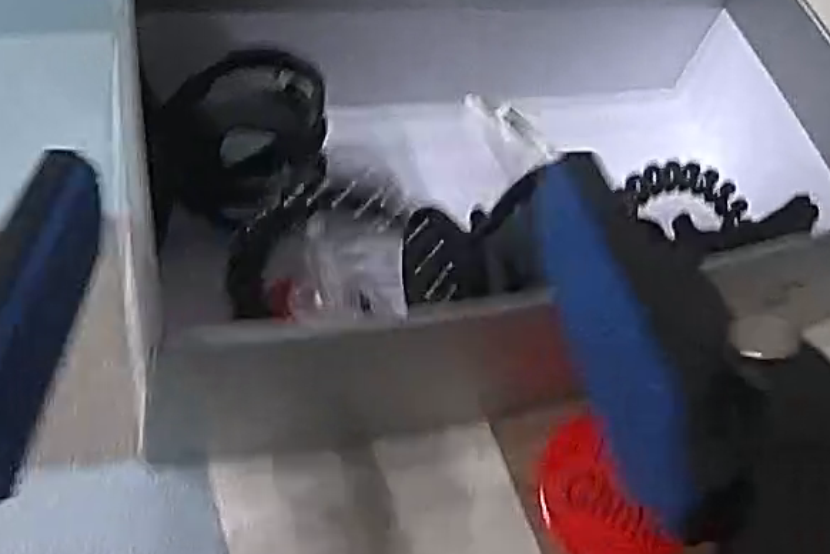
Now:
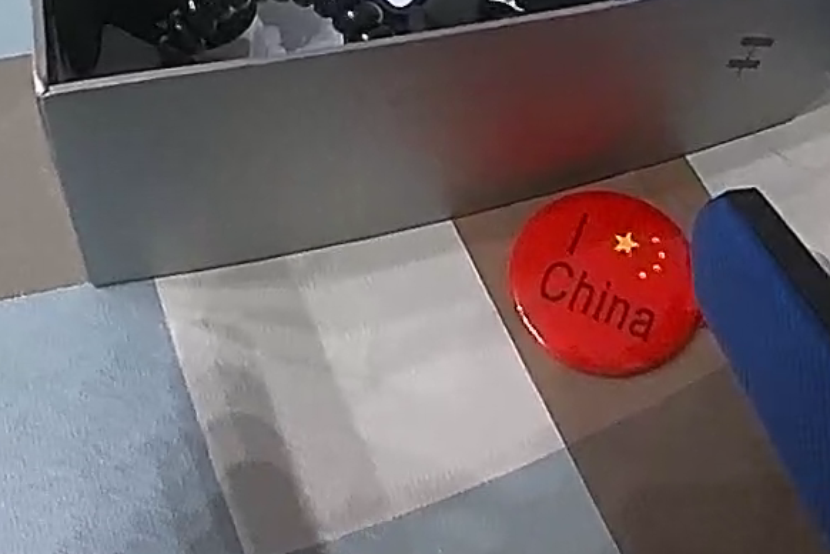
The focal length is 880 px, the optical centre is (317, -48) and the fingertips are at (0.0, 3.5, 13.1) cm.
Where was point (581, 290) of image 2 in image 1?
[602, 495]
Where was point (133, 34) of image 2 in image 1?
[197, 214]
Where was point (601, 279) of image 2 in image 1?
[621, 486]
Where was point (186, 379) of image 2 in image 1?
out of view
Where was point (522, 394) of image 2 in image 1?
out of view
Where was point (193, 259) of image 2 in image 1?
[244, 443]
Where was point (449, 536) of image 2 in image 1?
out of view
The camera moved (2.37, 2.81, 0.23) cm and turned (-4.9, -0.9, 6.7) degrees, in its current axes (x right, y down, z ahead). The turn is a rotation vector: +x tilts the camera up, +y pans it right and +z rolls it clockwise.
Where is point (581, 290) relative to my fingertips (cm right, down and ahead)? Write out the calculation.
Same point in image 1: (602, 495)
Lens distortion: too large to triangulate
Depth ≈ 16.4 cm
Right of the camera ≈ 5.4 cm
Down from the camera ≈ 6.9 cm
Offset = (right, down, depth) − fingertips = (5.4, 6.9, 16.4) − (0.0, 3.5, 13.1) = (5.4, 3.4, 3.3) cm
Between the fingers? no
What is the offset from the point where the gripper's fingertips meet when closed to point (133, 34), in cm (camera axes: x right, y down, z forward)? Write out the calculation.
Same point in image 1: (197, 214)
Lens distortion: too large to triangulate
Depth ≈ 19.3 cm
Right of the camera = (x − centre x) × depth ÷ focal length = (133 − 317) × 19.3 ÷ 880 = -4.0 cm
Down from the camera = (y − centre y) × depth ÷ focal length = (34 − (-48)) × 19.3 ÷ 880 = 1.8 cm
Offset = (right, down, depth) − fingertips = (-4.0, 1.8, 19.3) − (0.0, 3.5, 13.1) = (-4.0, -1.7, 6.2) cm
Between the fingers? no
